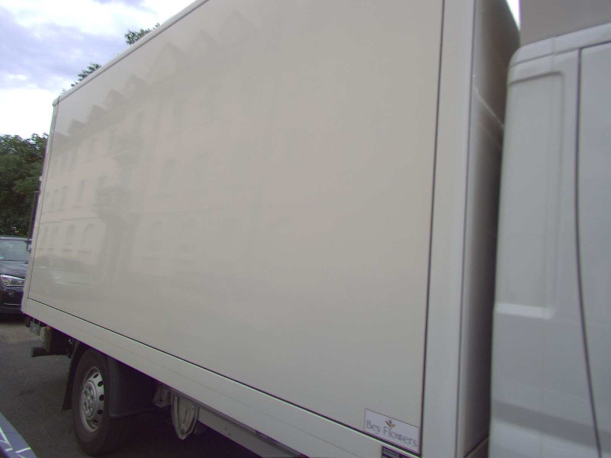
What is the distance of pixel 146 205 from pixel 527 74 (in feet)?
5.85

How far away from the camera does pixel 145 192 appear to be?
2.35m

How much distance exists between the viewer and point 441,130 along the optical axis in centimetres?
125

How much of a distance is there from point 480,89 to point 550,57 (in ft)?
0.74

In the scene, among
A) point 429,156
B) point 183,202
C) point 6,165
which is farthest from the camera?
point 6,165

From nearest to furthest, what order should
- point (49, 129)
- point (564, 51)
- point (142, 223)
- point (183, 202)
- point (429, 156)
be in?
1. point (564, 51)
2. point (429, 156)
3. point (183, 202)
4. point (142, 223)
5. point (49, 129)

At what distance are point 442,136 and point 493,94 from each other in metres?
0.18

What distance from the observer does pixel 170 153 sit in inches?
91.5

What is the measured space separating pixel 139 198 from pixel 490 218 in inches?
74.0

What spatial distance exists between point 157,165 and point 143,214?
1.43ft

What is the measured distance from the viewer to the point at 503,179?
44.4 inches

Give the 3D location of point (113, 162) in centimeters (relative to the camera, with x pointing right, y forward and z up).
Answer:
(-142, 277, 48)

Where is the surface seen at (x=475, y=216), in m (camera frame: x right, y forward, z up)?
(0.49, 1.11, 0.03)

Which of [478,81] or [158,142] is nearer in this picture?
[478,81]

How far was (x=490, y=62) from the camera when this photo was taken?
1.11 metres

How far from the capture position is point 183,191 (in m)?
2.18

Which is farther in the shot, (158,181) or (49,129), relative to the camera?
(49,129)

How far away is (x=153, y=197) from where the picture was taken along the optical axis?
202cm

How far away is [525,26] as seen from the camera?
1113 mm

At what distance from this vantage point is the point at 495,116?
3.43 ft

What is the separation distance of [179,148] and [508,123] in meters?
1.78

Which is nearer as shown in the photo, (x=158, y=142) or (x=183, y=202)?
(x=183, y=202)

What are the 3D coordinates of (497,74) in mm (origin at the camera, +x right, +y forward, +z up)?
(542, 1095, 424)
